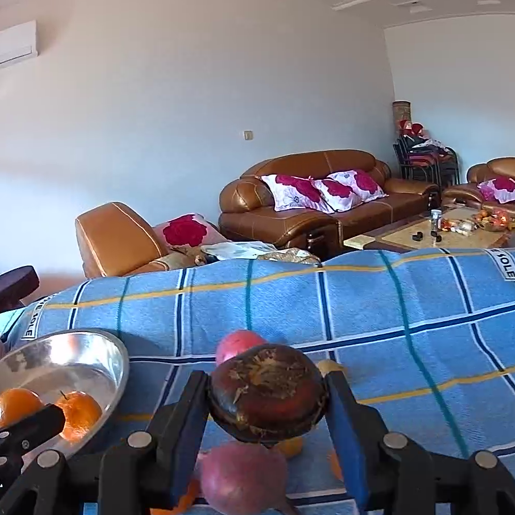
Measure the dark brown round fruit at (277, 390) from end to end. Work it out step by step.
True size ~ 4.0 cm
Opposite edges: (214, 420), (320, 371)
Size in pixels = sqrt((320 - 214)**2 + (420 - 371)**2) = 117 px
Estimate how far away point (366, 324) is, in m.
0.299
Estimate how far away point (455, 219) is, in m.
1.659
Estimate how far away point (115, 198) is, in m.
2.138
